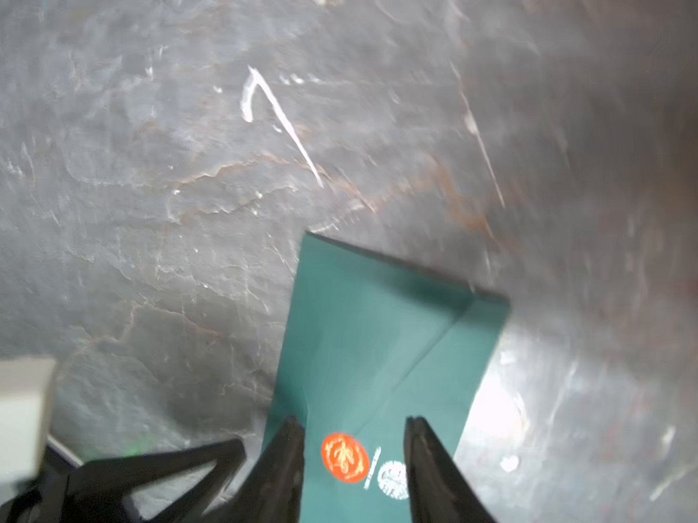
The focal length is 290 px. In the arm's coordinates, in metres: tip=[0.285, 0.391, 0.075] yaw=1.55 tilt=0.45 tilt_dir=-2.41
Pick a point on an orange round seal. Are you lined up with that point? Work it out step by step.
Orange round seal: at (345, 456)
Spot straight below the gripper: (397, 350)
Error right in the image ~ -0.030 m
Error up in the image ~ -0.067 m
Image right, in the arm's axes = (cos(yaw), sin(yaw)) = (cos(1.55), sin(1.55)) = (0.021, 1.000)
Image up, in the arm's axes = (-sin(yaw), cos(yaw)) = (-1.000, 0.021)
Move = error right * image right + error up * image up = -0.030 * (0.021, 1.000) + (-0.067) * (-1.000, 0.021) = (0.066, -0.031) m
Target = tip + move = (0.285, 0.391) + (0.066, -0.031) = (0.351, 0.360) m
Distance to move = sqrt(0.066**2 + (-0.031)**2) = 0.073 m
Lined up (within 0.02 m)? 0.073 >= 0.02, so no
